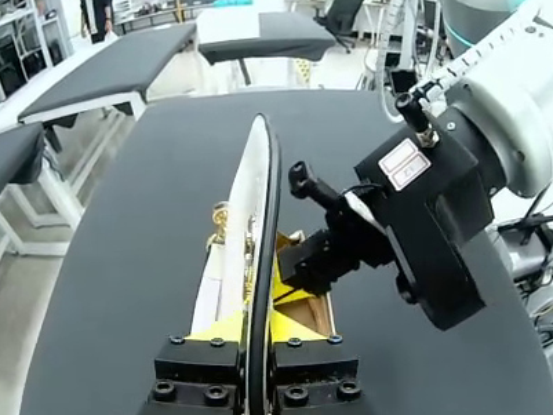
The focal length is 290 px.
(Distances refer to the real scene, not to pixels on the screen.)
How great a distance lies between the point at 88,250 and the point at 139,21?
5452 millimetres

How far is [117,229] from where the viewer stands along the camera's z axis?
42.5 cm

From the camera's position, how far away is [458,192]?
0.425 ft

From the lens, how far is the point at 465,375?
250mm

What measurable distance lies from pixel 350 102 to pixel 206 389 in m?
0.768

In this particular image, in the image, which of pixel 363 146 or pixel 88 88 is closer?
pixel 363 146

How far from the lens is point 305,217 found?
43.8cm

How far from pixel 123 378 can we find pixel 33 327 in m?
1.261

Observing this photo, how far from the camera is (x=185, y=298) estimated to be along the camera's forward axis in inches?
13.45

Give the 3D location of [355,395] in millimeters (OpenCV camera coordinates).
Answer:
(22, 51, 66)

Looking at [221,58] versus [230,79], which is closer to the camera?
[221,58]

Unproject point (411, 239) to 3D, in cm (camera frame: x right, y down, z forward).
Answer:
(6.7, 1.5, 13.3)

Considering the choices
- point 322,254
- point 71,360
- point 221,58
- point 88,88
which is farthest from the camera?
point 221,58

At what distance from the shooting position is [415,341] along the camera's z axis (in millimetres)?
293

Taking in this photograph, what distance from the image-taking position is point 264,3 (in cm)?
420.1

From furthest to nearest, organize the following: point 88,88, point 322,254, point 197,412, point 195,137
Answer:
point 88,88 → point 195,137 → point 322,254 → point 197,412

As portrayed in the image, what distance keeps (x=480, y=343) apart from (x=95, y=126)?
2.969 m

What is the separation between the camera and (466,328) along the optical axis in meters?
0.293

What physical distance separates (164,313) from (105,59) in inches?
69.44

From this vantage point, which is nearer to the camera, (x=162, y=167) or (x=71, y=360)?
(x=71, y=360)

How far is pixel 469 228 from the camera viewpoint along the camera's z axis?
0.137 meters

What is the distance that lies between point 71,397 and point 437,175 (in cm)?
41.9

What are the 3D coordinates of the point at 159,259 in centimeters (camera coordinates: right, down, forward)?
(-16.4, 7.4, 38.4)
